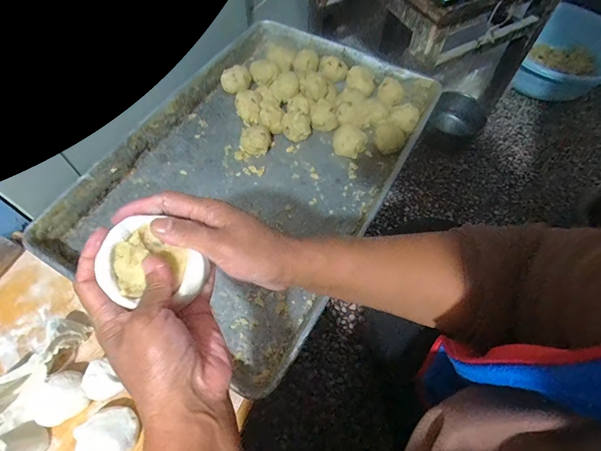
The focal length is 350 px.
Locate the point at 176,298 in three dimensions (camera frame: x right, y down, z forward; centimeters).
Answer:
(-9.4, 5.5, 26.8)

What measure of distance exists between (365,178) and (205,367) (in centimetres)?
41.1

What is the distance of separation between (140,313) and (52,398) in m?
0.289

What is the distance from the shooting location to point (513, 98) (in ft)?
3.405

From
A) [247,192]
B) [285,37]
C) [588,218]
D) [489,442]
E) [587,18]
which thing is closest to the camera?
[489,442]

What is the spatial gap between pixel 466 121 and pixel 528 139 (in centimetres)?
18.4

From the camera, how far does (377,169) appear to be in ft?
1.895

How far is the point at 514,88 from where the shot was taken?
1.031 m

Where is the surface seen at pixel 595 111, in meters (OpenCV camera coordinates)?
(0.873, -0.337, 1.043)

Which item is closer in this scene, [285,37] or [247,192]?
[247,192]

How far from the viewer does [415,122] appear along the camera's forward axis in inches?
23.65

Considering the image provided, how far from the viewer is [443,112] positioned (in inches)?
38.13

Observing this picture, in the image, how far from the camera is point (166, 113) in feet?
1.944

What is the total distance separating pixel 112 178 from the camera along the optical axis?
54.6 centimetres

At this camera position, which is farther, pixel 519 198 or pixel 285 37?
pixel 519 198

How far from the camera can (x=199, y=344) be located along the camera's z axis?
25.6 centimetres

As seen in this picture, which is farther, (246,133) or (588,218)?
(588,218)

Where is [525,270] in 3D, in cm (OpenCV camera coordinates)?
(17.0, 3.4, 26.6)

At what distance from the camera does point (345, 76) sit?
66.2 cm

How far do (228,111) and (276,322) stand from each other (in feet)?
1.303

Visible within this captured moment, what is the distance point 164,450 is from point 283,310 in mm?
262

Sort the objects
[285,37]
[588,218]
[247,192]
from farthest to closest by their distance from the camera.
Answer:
[588,218]
[285,37]
[247,192]

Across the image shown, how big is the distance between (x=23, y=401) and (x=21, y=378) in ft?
0.086
